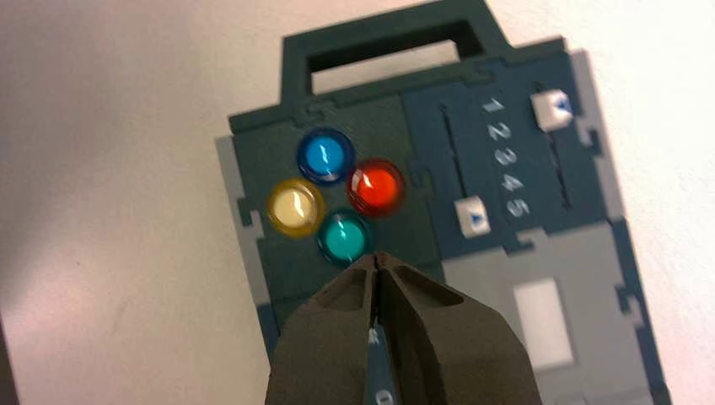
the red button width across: 3.0 cm.
